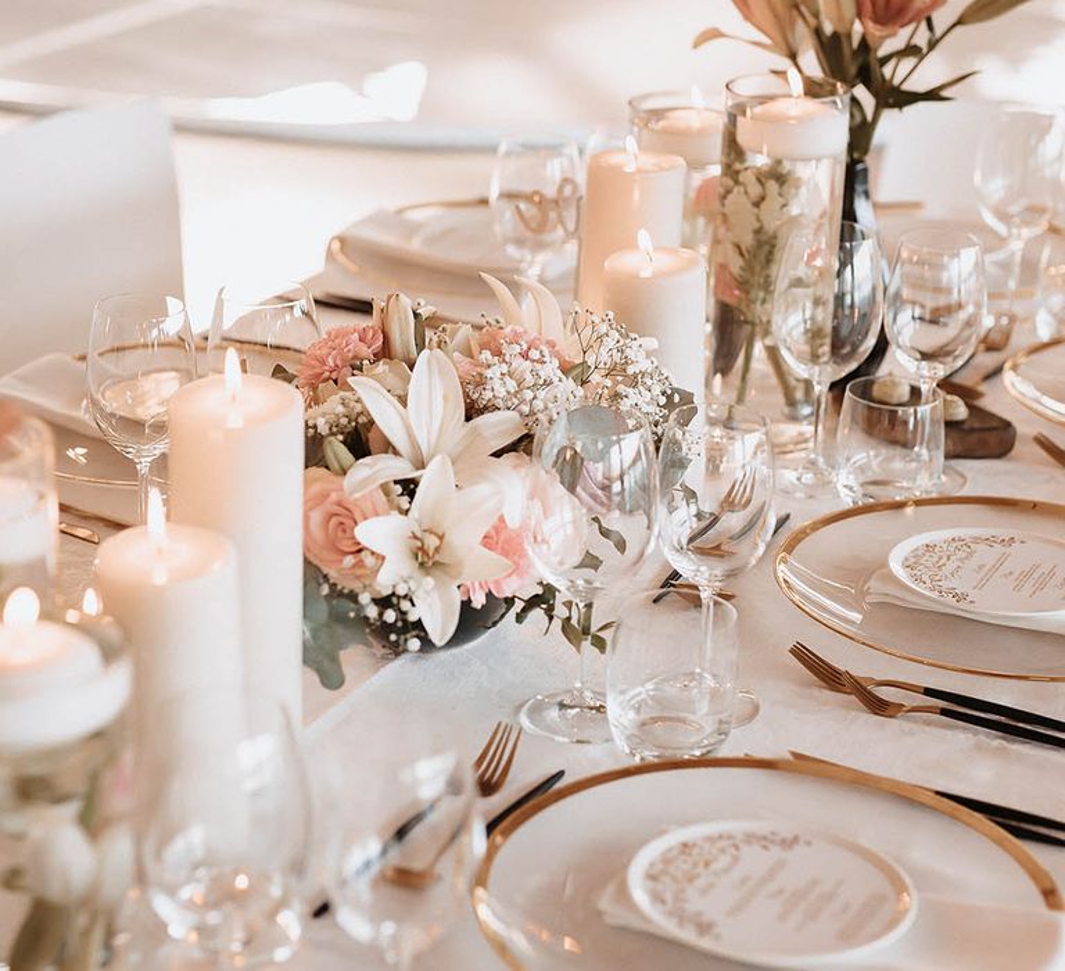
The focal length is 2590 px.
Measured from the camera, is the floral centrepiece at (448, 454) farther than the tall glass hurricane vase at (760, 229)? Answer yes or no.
no
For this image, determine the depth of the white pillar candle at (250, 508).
The white pillar candle at (250, 508) sits about 1.32 m away.
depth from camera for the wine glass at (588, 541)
It's about 1.44 m away.
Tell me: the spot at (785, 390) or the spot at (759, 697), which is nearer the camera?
Looks like the spot at (759, 697).
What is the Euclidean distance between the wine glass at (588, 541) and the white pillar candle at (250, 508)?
Best guess: 0.21 m.
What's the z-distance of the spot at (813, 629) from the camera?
1.59 m or so.
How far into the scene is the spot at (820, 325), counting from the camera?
That's 1.81 m.
